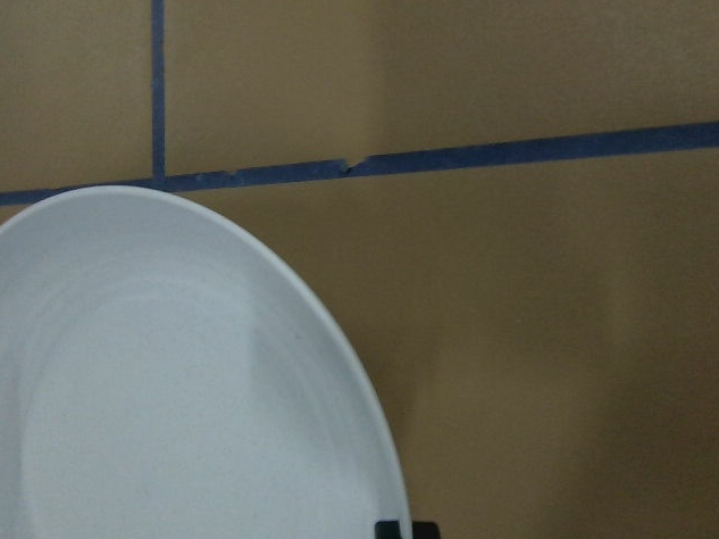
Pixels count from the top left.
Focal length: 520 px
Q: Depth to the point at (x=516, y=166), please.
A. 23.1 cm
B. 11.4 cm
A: A. 23.1 cm
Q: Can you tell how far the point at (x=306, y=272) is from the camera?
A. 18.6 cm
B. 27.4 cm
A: B. 27.4 cm
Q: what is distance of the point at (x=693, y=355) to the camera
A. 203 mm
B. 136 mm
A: A. 203 mm
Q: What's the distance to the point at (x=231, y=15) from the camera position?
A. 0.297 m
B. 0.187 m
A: A. 0.297 m
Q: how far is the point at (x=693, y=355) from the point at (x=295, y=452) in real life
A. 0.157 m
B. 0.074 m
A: A. 0.157 m
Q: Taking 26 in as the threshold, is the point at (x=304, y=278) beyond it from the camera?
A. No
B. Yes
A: A. No
